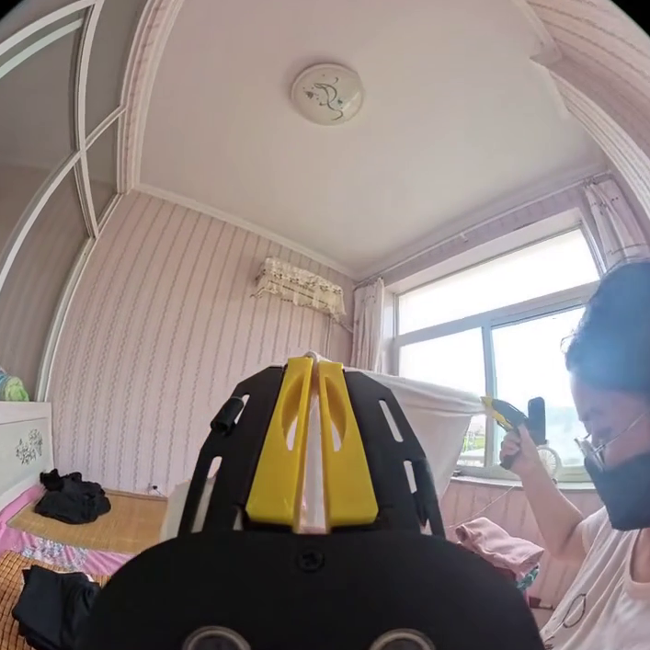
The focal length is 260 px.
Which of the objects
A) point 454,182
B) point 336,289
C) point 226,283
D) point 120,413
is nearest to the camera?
point 120,413

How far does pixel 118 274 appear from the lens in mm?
1554

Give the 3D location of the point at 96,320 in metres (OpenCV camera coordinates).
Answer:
(-1.601, -0.083, 1.389)

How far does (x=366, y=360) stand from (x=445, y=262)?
1196 millimetres

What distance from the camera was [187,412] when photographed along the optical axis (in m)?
1.600

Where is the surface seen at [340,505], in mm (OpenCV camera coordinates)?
(4, 46, 57)

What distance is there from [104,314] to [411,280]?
8.790 ft

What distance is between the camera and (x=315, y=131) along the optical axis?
146.9cm

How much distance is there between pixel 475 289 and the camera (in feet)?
6.832

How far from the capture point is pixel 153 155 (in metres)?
1.548

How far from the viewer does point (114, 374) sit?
54.25 inches

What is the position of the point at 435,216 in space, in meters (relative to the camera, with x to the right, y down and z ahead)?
(0.950, -0.960, 2.045)

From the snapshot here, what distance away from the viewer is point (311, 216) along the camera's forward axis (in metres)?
2.243

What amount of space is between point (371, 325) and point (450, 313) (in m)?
0.779

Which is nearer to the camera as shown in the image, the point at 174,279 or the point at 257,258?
the point at 174,279

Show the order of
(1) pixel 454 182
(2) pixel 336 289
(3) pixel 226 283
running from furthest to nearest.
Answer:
(2) pixel 336 289
(3) pixel 226 283
(1) pixel 454 182

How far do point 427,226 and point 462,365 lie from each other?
1271mm

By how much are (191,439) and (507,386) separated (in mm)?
2362

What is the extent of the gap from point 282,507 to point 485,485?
2.027 m

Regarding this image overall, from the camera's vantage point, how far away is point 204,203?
208.8 centimetres

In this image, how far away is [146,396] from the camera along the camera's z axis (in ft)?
4.799

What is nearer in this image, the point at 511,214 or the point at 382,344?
the point at 511,214

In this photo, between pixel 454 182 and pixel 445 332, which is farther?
pixel 445 332
